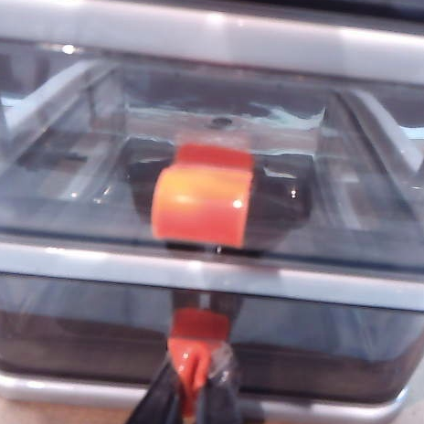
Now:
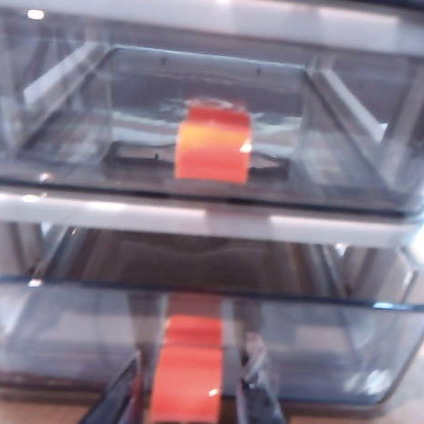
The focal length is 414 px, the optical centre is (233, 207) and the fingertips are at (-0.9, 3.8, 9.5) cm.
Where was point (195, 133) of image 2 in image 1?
[178, 183]
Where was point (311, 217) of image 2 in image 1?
[328, 274]
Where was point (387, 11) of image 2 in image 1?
[422, 28]
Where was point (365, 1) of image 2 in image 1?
[393, 16]
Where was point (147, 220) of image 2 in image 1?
[133, 271]
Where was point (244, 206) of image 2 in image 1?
[249, 258]
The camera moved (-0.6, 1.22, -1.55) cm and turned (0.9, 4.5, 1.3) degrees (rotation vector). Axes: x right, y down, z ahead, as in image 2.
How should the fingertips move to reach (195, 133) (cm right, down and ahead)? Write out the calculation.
In image 1: (178, 183)
Lens distortion: small
Corrected for the turn = (178, 183) rotated by (-0.9, -4.5, -1.3) degrees = (144, 191)
Parallax in y = 191 − 133 = 58 px
Pixels from centre = 191 − 207 = -16 px
Depth = (focal length × move down − pixels from centre × move ahead) ÷ parallax = (414 × 1.22 − (-16) × (-1.55)) ÷ 58 = (505.08 − 24.8) ÷ 58 = 480.28 ÷ 58 = 8.3 cm
Right of the camera = (x − centre x) × depth ÷ focal length = (195 − 233) × 8.3 ÷ 414 = -0.8 cm
Down from the camera = (y − centre y) × depth ÷ focal length = (133 − 207) × 8.3 ÷ 414 = -1.5 cm
Offset = (right, down, depth) − fingertips = (-0.8, -1.5, 8.3) − (-0.9, 3.8, 9.5) = (0.1, -5.3, -1.2) cm
If I closed now, would that point be between the fingertips? no
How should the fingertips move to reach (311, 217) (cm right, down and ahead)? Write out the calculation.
In image 1: (328, 274)
Lens distortion: small
Corrected for the turn = (328, 274) rotated by (-0.9, -4.5, -1.3) degrees = (296, 278)
Parallax in y = 278 − 217 = 61 px
Pixels from centre = 278 − 207 = 71 px
Depth = (focal length × move down − pixels from centre × move ahead) ÷ parallax = (414 × 1.22 − 71 × (-1.55)) ÷ 61 = (505.08 − (-110.05)) ÷ 61 = 615.13 ÷ 61 = 10.1 cm
Right of the camera = (x − centre x) × depth ÷ focal length = (311 − 233) × 10.1 ÷ 414 = 1.9 cm
Down from the camera = (y − centre y) × depth ÷ focal length = (217 − 207) × 10.1 ÷ 414 = 0.2 cm
Offset = (right, down, depth) − fingertips = (1.9, 0.2, 10.1) − (-0.9, 3.8, 9.5) = (2.8, -3.6, 0.6) cm
If I closed now, would that point be between the fingertips? no
